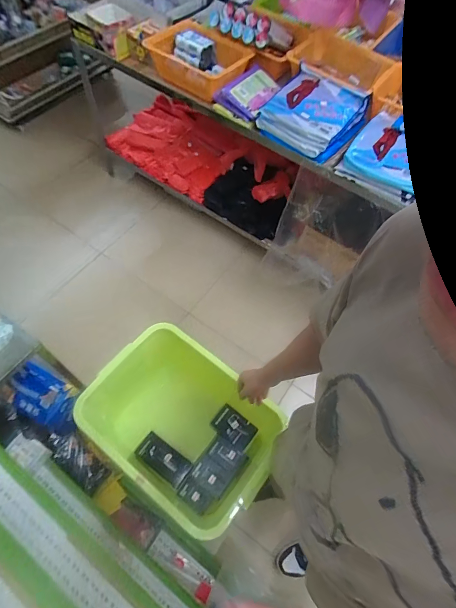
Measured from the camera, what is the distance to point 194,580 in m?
1.10

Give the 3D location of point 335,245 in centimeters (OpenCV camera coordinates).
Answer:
(45.5, -24.4, 150.3)

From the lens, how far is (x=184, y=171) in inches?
69.68

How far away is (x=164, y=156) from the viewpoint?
178.4cm

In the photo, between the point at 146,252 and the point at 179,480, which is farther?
the point at 146,252

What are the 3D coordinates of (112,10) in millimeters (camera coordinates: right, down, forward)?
(-473, -1198, 1456)

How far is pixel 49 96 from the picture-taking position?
216.5cm

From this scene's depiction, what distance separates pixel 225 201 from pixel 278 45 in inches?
26.08

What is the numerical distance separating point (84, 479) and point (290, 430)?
0.80 m

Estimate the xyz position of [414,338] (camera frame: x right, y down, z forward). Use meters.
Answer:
(0.161, 0.030, 0.308)

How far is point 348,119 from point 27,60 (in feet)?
6.26

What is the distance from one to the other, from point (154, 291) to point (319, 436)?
6.133ft

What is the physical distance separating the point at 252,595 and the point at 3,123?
8.521ft

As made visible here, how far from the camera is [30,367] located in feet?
3.48

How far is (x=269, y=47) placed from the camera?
4.298 feet

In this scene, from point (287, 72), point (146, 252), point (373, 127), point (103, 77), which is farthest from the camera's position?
point (103, 77)

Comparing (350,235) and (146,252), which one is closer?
(350,235)

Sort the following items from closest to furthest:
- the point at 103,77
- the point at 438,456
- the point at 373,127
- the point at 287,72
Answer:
the point at 438,456
the point at 373,127
the point at 287,72
the point at 103,77

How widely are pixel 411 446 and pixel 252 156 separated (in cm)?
160.9

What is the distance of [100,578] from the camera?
668mm

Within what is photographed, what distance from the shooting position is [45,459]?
980mm

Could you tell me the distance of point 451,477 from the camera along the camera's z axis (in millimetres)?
264

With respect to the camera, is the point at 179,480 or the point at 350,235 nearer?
the point at 179,480
